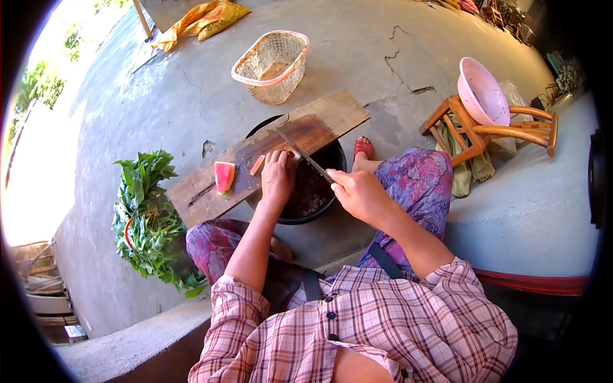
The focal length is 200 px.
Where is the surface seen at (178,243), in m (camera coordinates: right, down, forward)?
(-0.467, 0.235, 0.588)

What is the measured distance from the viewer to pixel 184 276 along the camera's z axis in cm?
56.0

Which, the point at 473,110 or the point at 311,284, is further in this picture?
the point at 473,110

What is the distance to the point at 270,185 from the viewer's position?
1.383ft

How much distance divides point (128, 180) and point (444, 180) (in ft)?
3.450

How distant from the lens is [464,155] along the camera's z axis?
676mm

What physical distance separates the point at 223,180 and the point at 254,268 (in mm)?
234

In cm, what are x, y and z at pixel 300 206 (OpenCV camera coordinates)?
(-1.8, 9.8, 73.1)

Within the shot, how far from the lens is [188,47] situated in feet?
4.111

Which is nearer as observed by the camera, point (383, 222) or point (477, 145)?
point (383, 222)

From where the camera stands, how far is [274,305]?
1.194 ft

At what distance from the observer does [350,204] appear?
318 mm

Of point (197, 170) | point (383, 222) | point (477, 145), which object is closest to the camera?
point (383, 222)

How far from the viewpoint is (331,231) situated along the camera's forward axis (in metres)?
0.822

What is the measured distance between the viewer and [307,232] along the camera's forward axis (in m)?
0.838

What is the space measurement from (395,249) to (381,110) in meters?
0.789

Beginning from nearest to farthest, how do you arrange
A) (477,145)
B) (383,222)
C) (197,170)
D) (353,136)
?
(383,222) → (197,170) → (477,145) → (353,136)

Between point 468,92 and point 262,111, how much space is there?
0.993m

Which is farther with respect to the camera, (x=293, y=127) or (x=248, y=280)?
(x=293, y=127)

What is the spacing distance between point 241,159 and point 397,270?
1.578ft

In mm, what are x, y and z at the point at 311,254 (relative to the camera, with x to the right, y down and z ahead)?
(29, 335, 838)

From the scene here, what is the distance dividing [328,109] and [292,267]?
0.440 meters

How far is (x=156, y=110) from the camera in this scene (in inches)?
42.33
